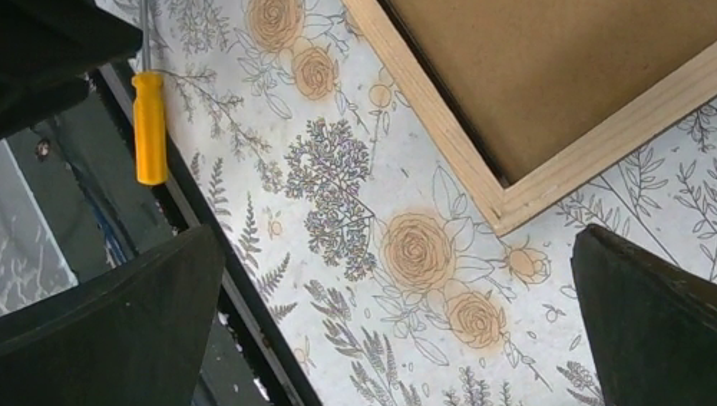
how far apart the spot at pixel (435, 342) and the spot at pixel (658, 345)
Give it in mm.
211mm.
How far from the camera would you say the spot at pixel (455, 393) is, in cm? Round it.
30cm.
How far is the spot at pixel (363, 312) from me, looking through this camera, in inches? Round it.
13in.
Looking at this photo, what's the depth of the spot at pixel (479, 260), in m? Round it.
0.28m.
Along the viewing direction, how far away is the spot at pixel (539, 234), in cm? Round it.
26cm.
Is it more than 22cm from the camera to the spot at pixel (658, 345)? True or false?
False.
